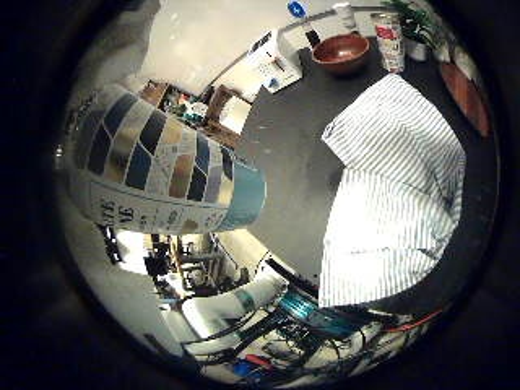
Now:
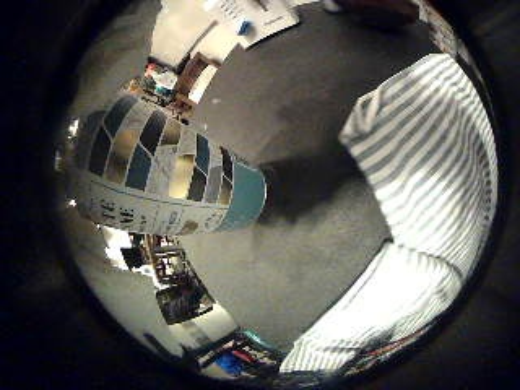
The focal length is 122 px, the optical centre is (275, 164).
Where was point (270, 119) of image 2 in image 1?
[297, 136]
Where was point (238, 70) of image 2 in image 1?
[271, 109]
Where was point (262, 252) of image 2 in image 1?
[300, 190]
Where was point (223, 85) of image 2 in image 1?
[262, 118]
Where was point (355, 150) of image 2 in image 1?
[326, 142]
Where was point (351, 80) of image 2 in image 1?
[328, 116]
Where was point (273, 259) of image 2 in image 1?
[306, 190]
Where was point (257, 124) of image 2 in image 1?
[291, 139]
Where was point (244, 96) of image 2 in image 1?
[281, 126]
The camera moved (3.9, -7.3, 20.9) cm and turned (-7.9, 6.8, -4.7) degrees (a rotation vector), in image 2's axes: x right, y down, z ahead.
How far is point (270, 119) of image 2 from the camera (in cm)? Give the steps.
Match in image 1: (297, 136)
Lens distortion: small
Corrected for the turn = (297, 136) rotated by (7.9, -6.8, 4.7) degrees = (286, 120)
Disparity in x = 286 - 270 = 16 px
Pixels from centre = 286 - 275 = 11 px
Depth = (focal length * move right - pixels from centre * move ahead) / disparity = (122 * 3.9 - 11 * 20.9) / 16 = (475.8 - 229.9) / 16 = 245.9 / 16 = 15.4 cm
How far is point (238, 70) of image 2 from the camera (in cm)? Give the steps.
Match in image 1: (271, 109)
Lens distortion: too large to triangulate
Depth ≈ 24.5 cm
